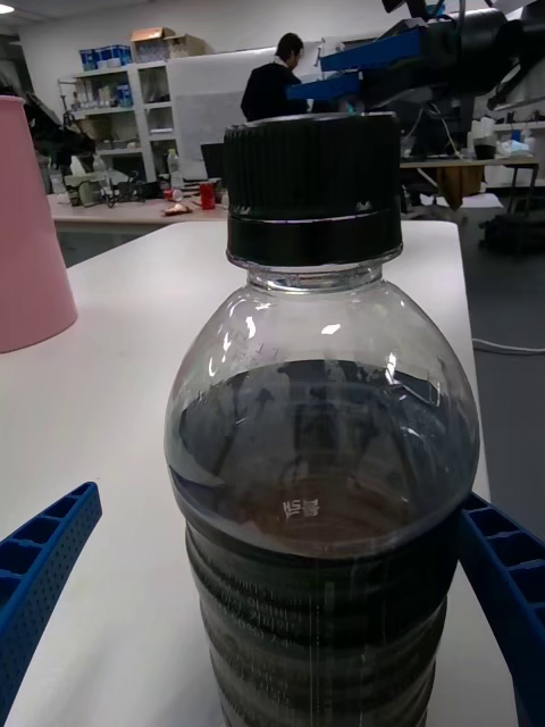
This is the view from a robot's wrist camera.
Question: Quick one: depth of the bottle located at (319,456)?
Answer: Around 0.08 meters

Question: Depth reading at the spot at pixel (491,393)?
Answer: Around 1.80 meters

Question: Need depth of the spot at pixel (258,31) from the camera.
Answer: Around 5.95 meters

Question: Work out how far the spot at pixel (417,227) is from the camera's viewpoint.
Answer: Around 0.80 meters

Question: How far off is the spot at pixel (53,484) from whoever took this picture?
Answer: Around 0.27 meters

